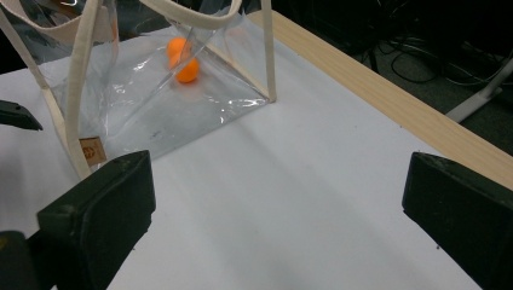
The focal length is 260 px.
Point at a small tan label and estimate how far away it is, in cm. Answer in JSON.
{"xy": [92, 150], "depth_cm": 25.8}
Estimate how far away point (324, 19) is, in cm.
157.4
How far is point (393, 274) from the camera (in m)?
0.229
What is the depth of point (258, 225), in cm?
25.4
